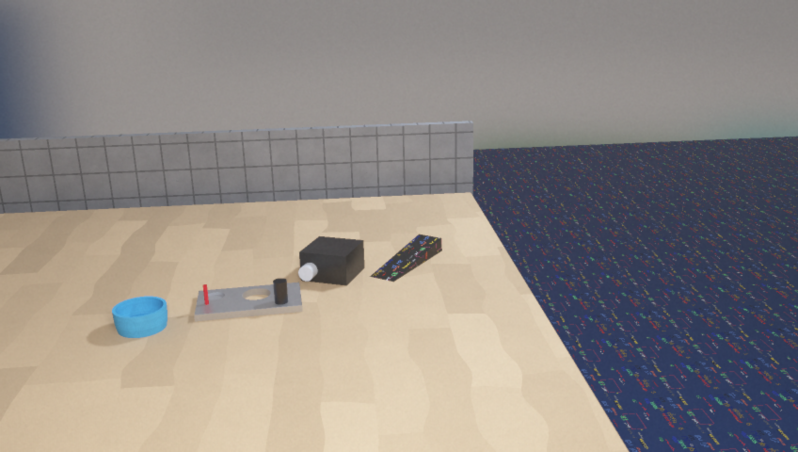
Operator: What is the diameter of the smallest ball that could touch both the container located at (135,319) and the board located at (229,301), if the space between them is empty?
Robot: 1.3 inches
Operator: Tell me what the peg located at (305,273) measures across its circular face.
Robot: 0.8 inches
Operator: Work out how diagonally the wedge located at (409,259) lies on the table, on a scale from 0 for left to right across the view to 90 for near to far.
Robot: 58 degrees
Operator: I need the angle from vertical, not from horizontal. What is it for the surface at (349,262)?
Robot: 0 degrees
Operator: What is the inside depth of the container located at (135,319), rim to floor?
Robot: 0.8 inches
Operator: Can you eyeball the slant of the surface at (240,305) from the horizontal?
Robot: 1 degree
